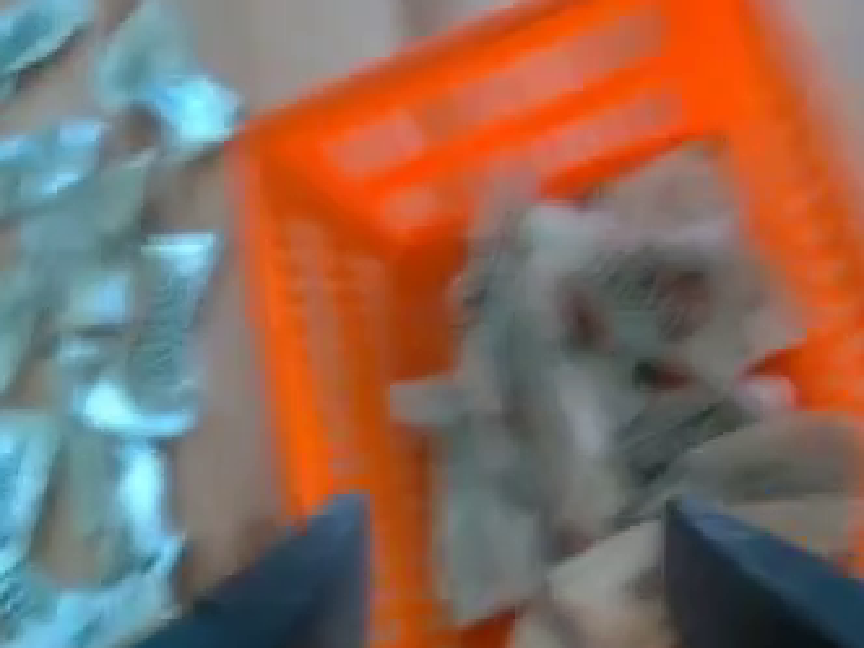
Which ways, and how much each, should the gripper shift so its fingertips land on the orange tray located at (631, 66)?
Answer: right by 0.030m, up by 0.056m, forward by 0.100m
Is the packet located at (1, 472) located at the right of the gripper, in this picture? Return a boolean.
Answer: false
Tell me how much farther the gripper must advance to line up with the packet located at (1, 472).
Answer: 0.134m
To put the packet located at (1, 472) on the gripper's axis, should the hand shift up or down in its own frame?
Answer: down
